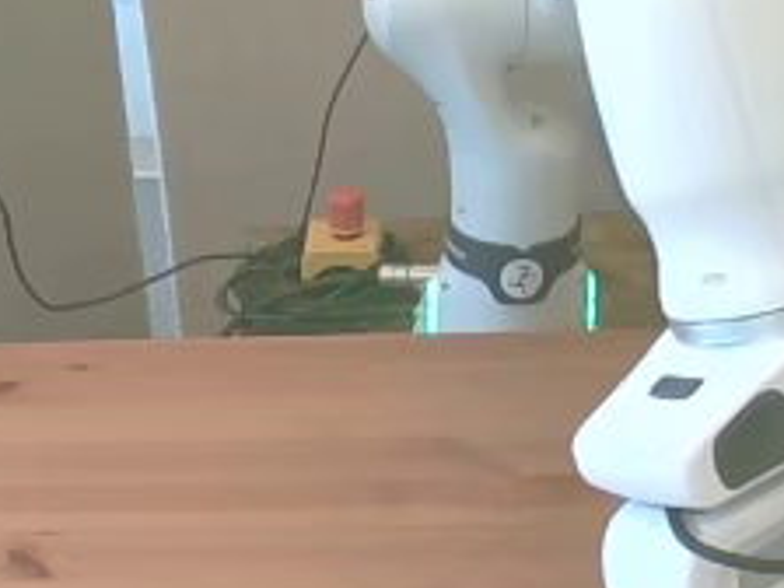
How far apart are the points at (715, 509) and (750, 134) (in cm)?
11.3
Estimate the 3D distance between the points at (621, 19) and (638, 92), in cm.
2.3
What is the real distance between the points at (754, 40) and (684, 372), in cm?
10.7
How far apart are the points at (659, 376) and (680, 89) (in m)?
0.097
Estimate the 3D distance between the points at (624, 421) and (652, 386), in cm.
1.7
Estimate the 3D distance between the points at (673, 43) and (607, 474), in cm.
13.5
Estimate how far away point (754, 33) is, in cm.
40.1
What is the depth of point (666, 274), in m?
0.455
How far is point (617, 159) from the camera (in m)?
0.446
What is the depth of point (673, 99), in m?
0.414
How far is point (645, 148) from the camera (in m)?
0.428
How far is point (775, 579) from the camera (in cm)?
44.8
